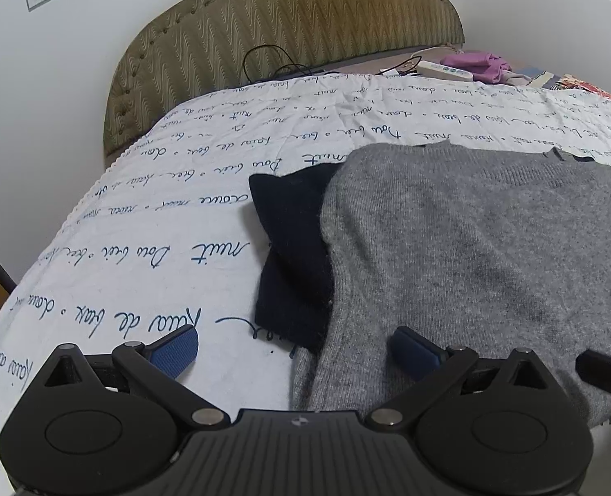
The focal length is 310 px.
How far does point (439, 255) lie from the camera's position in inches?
6.77

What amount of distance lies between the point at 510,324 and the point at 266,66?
0.902 metres

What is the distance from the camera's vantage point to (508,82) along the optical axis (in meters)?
0.659

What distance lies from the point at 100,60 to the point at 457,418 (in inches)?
33.57

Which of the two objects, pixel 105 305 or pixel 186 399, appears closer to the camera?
pixel 186 399

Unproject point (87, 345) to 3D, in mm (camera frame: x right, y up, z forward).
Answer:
(-148, -65, 161)

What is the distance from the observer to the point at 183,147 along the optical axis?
0.386m

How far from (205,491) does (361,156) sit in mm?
254

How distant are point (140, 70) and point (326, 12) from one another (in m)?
0.650

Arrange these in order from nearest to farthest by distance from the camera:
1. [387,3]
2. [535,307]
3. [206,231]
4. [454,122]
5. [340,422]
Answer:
[340,422] → [535,307] → [206,231] → [454,122] → [387,3]

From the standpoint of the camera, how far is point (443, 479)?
0.134ft

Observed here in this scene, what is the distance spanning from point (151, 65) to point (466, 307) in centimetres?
79.5

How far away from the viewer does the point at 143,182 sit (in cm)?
32.4

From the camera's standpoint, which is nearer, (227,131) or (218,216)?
(218,216)

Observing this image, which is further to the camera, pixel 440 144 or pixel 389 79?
pixel 389 79

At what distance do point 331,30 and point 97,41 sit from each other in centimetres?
75.3

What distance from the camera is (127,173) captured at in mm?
350

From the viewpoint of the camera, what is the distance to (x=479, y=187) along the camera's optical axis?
211mm

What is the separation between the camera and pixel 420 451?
4.9cm

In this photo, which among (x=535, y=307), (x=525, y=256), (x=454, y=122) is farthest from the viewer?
(x=454, y=122)

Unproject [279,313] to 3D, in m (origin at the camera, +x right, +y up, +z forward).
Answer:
(-0.013, -0.034, 0.156)

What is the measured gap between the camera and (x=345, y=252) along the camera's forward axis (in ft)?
0.585

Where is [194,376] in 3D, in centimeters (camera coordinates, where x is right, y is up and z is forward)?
(-5.8, -6.8, 14.4)
